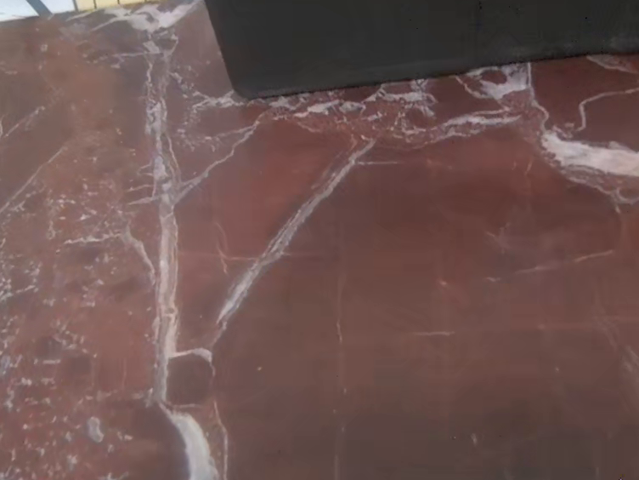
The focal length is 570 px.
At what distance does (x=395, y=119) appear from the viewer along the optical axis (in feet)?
0.946

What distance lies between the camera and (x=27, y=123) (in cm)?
33.1

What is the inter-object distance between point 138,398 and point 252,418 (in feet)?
0.147

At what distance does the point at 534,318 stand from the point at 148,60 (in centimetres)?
26.9

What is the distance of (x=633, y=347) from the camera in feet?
0.651

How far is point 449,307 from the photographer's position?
218mm

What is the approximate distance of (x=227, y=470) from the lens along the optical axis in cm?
19.4

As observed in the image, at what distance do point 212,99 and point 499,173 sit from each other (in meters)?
0.162

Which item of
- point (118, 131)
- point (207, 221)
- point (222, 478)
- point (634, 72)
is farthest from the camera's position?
point (118, 131)

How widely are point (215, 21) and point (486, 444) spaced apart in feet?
0.691

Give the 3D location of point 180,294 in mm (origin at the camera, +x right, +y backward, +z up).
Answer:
(-57, -241, -20)

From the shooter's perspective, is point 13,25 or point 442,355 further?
point 13,25

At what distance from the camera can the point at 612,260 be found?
22.0 centimetres

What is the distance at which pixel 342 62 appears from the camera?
0.960 feet

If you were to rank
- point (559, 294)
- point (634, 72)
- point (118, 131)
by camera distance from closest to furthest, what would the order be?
point (559, 294)
point (634, 72)
point (118, 131)

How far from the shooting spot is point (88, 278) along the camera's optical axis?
0.253 metres

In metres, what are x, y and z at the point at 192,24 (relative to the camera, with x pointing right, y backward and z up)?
(-0.084, -0.375, 0.134)

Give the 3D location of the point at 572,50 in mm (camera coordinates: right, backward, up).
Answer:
(131, -289, 92)

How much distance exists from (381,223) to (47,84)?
236 mm

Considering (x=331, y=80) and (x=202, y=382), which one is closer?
(x=202, y=382)

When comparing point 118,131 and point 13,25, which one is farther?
point 13,25

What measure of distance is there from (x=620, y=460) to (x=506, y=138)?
14.2cm

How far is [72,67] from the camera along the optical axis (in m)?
0.363
